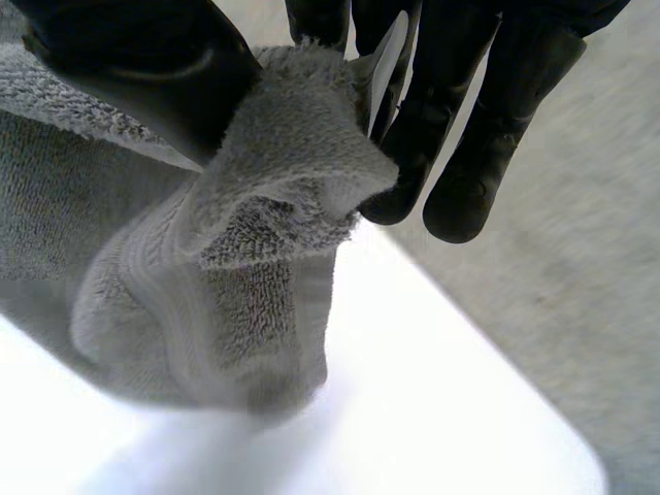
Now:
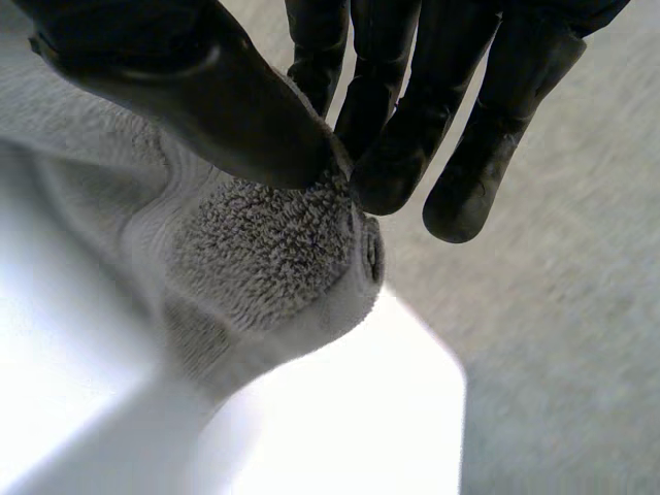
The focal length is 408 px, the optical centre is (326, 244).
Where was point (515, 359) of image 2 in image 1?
out of view
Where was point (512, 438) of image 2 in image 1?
out of view
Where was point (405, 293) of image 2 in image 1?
[523, 361]
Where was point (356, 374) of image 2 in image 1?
[465, 475]
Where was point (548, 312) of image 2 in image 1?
out of view
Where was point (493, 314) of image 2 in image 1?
[643, 398]
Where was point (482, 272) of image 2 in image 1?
[625, 345]
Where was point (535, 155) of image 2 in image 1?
out of view
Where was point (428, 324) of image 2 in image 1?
[552, 400]
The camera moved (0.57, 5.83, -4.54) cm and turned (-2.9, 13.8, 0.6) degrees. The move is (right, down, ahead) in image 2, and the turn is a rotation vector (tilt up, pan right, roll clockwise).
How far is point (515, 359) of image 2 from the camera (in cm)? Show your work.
In image 1: out of view, so can't triangulate
Depth ≈ 71.7 cm
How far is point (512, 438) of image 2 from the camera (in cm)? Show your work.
In image 1: out of view, so can't triangulate
Depth ≈ 75.7 cm
